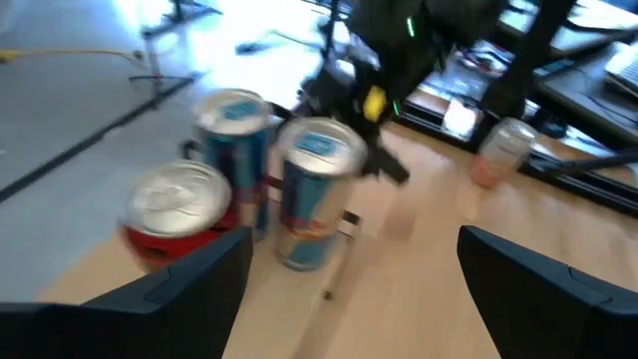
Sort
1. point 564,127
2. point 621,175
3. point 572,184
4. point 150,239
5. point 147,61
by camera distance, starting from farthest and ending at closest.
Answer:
point 147,61 > point 564,127 > point 621,175 > point 572,184 > point 150,239

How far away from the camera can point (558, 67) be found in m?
0.878

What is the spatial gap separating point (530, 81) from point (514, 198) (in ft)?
0.706

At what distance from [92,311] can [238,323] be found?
39.2 centimetres

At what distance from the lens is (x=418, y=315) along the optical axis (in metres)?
0.434

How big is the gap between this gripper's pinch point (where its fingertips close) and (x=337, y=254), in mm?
380

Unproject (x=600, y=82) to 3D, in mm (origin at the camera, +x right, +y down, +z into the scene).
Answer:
(744, -268, 852)

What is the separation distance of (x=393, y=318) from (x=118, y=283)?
324 millimetres

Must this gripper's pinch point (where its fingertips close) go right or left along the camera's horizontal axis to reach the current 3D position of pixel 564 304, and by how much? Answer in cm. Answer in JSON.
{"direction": "right", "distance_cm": 3.8}

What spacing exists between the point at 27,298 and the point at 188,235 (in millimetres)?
1423

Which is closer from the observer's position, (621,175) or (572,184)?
(572,184)

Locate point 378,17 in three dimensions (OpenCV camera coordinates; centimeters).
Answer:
(4.9, -14.4, 28.0)

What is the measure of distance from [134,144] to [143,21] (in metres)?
1.482

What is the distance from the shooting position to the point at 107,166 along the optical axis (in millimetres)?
1602

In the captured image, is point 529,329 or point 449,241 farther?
point 449,241

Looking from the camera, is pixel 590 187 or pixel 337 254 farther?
pixel 590 187

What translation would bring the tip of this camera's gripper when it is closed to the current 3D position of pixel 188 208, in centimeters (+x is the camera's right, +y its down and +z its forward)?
(-8.3, -0.5, 6.6)

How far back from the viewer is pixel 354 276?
45.9 centimetres

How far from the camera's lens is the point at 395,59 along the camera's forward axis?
0.966 ft

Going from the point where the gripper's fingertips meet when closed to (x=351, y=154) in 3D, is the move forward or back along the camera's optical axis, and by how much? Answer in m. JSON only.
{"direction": "forward", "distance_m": 0.096}

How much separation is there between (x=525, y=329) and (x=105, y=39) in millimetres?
3076

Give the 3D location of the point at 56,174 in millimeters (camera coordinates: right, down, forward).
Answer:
(-1269, -42, 1525)

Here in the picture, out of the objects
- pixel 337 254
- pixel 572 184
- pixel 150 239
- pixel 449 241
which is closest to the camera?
pixel 150 239

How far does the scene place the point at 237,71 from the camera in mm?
2369

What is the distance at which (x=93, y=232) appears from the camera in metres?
1.342

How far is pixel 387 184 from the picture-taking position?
0.590 metres

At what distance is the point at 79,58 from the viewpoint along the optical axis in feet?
7.213
